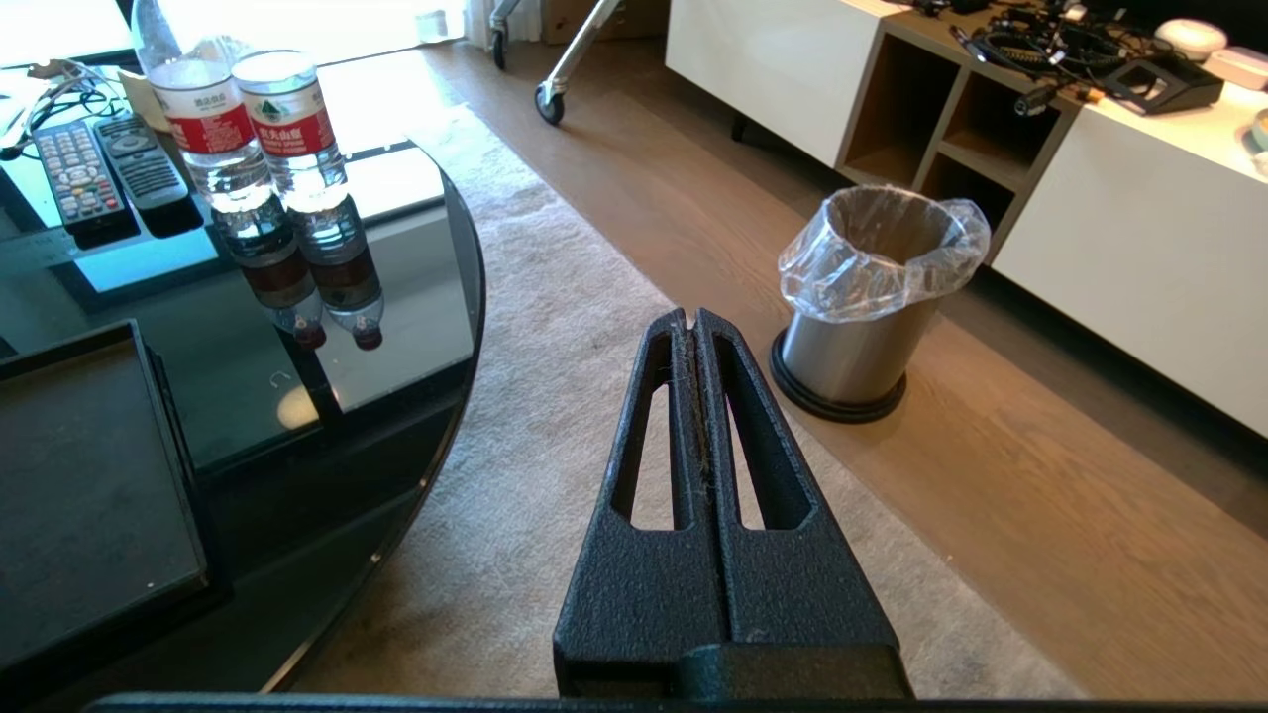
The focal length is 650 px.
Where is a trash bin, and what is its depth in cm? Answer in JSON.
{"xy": [862, 297], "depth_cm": 82.3}
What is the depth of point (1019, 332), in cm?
122.1
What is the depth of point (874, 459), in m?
1.009
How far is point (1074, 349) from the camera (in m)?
1.193
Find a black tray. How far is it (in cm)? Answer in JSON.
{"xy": [78, 484], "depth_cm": 40.4}
